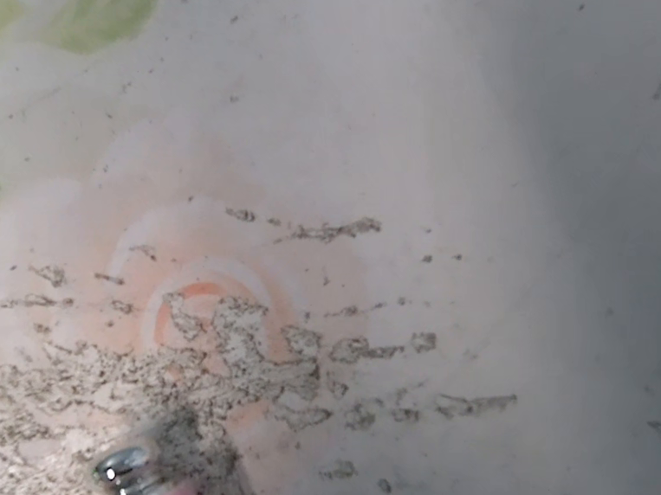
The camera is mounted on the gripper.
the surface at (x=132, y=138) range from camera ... 0.135 metres
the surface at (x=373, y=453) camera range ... 0.124 metres
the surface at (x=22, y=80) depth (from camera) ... 0.136 metres
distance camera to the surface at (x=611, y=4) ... 0.150 metres
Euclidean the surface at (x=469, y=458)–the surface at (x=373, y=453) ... 0.020 metres
